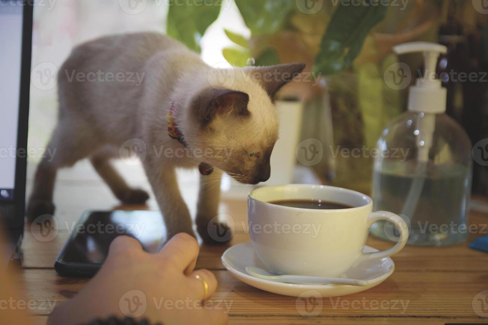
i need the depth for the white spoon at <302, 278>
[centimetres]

47.8cm

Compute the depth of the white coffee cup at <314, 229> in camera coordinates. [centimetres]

47.3cm

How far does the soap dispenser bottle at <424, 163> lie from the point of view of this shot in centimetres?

62.1cm

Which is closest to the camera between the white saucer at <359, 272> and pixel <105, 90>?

the white saucer at <359, 272>

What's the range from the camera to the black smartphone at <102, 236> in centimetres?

57.1cm

